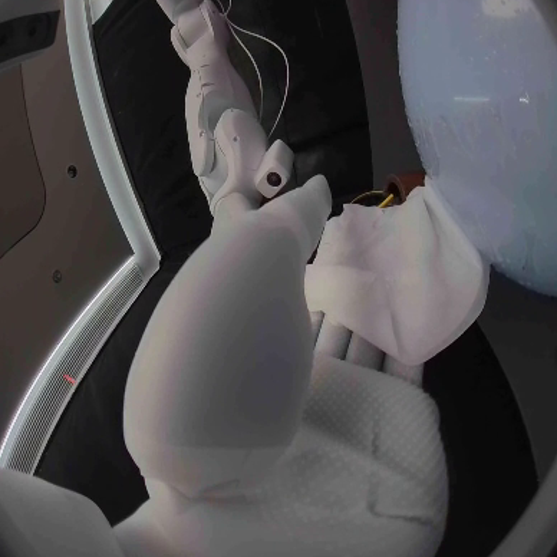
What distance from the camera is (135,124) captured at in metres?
0.94

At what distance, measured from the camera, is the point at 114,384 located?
73.4 centimetres

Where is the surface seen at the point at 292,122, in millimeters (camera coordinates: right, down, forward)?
(84, -699, 952)

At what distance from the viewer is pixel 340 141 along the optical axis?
38.12 inches

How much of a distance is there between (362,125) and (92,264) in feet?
6.02

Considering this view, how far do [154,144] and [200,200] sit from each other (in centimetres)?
46.8

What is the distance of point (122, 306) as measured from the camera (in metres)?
1.14

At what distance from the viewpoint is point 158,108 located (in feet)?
2.94

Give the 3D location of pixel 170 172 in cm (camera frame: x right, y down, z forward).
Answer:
(-75.4, -57.7, 113.7)

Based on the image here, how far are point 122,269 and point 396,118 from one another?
168.0 centimetres

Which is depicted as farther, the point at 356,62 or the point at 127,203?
the point at 127,203

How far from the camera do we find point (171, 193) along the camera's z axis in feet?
4.00

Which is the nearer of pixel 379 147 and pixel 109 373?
pixel 379 147

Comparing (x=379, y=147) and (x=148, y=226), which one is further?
(x=148, y=226)

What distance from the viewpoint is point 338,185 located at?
1.11 metres

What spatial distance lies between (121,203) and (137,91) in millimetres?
665

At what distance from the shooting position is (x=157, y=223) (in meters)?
1.37

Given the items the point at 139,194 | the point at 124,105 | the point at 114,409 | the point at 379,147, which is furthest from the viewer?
the point at 139,194

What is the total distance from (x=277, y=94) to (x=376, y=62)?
708mm

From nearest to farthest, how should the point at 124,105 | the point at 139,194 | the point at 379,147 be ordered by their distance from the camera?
the point at 379,147 < the point at 124,105 < the point at 139,194

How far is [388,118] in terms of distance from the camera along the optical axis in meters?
0.37

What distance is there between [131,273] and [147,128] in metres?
0.87

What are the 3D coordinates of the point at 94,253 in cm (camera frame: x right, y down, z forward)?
(-124.5, -10.3, 94.8)
